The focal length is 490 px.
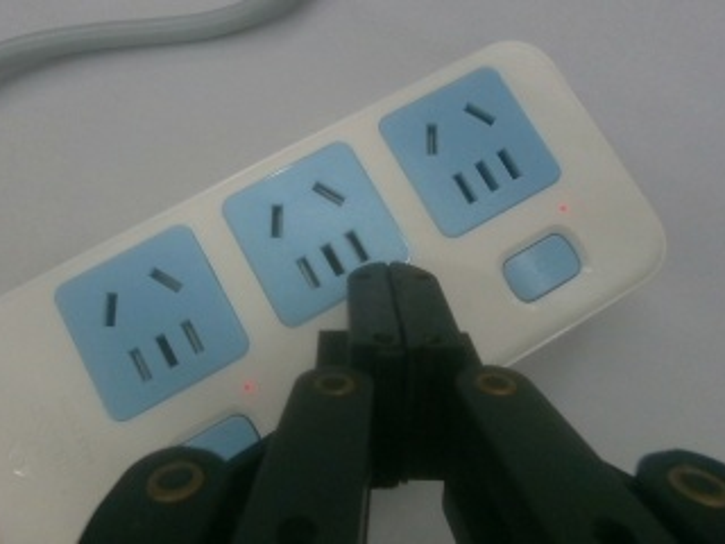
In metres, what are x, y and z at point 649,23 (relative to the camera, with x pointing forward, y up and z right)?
(0.165, 0.082, 0.094)

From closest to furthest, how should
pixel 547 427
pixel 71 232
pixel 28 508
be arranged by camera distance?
pixel 547 427, pixel 28 508, pixel 71 232

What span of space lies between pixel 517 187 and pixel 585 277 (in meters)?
0.027

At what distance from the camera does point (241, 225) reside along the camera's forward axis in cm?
11.3

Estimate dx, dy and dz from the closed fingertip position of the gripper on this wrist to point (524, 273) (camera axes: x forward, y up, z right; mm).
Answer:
(3, 6, 33)

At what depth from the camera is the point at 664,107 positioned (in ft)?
0.526

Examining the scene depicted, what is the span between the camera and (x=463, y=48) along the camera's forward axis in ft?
0.521

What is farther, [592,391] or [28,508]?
[592,391]

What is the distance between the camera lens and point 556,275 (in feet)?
0.383

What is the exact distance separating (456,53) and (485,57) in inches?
1.38

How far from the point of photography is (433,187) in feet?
0.388

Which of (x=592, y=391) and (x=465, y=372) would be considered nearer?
(x=465, y=372)

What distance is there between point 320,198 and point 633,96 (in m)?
0.113

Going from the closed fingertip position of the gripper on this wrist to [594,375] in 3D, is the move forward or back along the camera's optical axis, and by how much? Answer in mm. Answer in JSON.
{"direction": "forward", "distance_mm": 31}

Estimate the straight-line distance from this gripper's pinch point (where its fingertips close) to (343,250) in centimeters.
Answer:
1.5

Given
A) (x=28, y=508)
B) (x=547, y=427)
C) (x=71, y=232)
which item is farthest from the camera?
(x=71, y=232)

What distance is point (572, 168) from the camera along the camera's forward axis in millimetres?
122

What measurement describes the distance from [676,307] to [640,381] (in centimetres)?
2.5

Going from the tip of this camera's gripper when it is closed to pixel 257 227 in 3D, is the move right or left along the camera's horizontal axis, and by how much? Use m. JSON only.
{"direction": "left", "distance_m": 0.029}

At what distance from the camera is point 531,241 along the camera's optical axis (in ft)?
0.386

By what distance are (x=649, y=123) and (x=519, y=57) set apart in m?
0.060

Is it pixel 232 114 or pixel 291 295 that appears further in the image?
pixel 232 114

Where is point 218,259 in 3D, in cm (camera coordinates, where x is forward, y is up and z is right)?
(11.2, 0.3, -3.3)

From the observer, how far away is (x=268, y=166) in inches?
4.60

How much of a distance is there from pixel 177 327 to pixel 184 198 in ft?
0.169

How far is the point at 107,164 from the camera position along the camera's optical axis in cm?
14.5

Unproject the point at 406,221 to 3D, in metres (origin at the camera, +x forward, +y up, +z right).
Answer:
(0.116, 0.012, 0.010)
